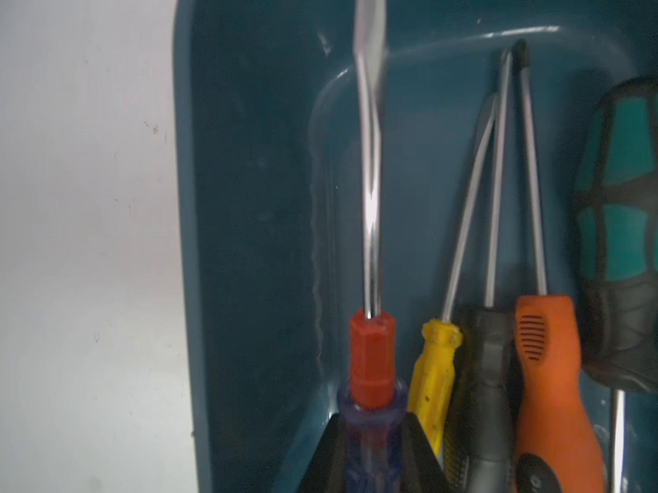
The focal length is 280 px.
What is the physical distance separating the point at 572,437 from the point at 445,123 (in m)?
0.12

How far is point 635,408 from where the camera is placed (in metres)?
0.09

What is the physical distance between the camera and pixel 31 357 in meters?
0.20

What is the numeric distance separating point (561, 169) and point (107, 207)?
0.797 ft

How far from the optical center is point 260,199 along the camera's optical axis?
10.7 cm

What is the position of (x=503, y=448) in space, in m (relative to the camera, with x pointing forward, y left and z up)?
(0.094, -0.066, -0.072)

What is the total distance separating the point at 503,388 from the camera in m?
0.10

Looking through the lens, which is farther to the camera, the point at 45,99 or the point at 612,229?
the point at 45,99

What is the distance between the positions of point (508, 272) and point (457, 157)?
53 mm

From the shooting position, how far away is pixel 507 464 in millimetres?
93

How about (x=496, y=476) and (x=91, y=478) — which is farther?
(x=91, y=478)

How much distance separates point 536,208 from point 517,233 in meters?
0.01

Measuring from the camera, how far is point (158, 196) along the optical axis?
0.571 feet

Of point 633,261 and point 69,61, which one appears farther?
point 69,61

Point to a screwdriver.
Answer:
[371, 360]

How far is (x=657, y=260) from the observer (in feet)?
0.26

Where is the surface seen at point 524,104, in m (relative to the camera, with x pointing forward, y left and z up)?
(0.110, -0.082, 0.056)

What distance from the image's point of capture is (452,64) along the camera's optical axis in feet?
0.39
